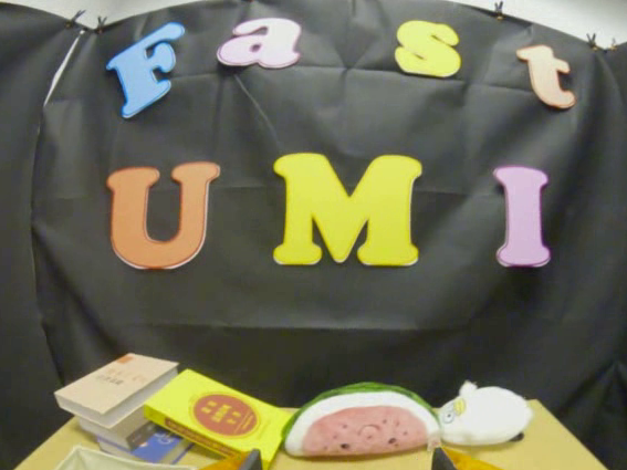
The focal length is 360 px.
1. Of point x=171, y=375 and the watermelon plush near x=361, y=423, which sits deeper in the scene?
Point x=171, y=375.
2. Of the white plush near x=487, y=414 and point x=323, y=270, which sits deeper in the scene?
Point x=323, y=270.
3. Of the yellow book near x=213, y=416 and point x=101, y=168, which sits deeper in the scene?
Point x=101, y=168.
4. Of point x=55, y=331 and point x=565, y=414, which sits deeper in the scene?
Point x=55, y=331.
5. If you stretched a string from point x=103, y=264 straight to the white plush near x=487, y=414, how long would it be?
Approx. 1048 mm.
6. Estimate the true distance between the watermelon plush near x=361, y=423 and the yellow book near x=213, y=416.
Approx. 277 mm.
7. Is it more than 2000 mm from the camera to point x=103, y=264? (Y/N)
N.
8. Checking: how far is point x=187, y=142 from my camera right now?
Approx. 913 mm.
